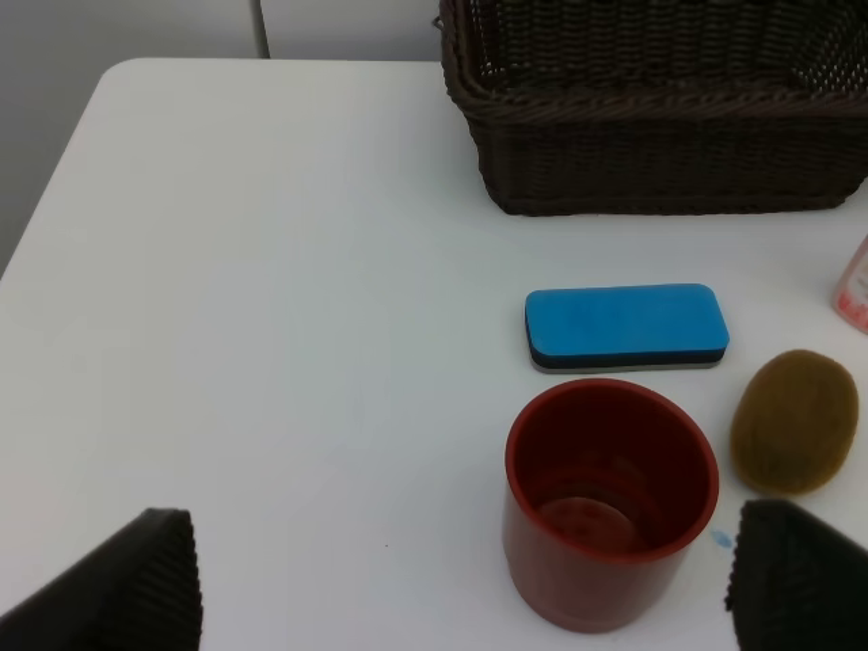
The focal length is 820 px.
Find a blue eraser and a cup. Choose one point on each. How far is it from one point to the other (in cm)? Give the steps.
Blue eraser: pixel (601, 328), depth ~ 47.9 cm
Cup: pixel (613, 468), depth ~ 40.1 cm
Gap in the image plane ~ 6.8 cm
Depth gap = 47.9 - 40.1 = 7.8 cm
Straight-line distance = sqrt(gap in the image plane**2 + depth gap**2) = sqrt(6.8**2 + 7.8**2) = 10.3 cm
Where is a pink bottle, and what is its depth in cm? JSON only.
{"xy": [851, 294], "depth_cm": 49.8}
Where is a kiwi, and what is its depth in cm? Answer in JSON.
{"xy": [796, 414], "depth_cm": 40.4}
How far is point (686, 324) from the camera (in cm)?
48.1
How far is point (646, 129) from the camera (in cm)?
50.0
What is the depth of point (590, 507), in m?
0.412
